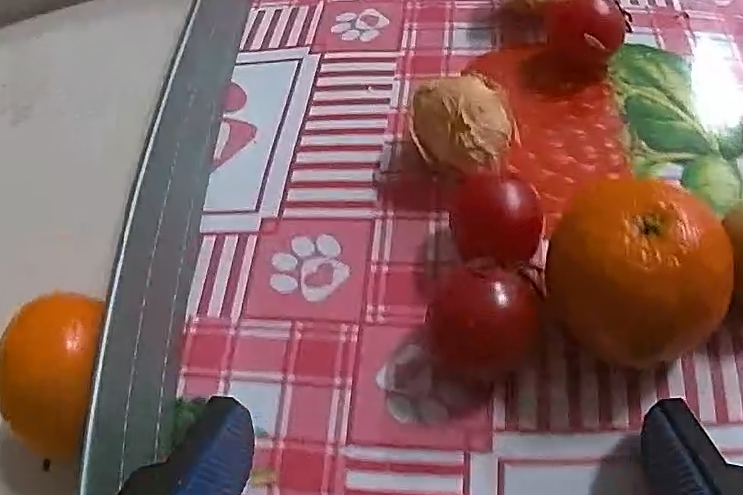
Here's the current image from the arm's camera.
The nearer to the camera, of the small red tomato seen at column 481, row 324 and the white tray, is the small red tomato.
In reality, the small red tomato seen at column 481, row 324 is 22 mm wide.
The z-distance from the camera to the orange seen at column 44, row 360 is 99 mm.
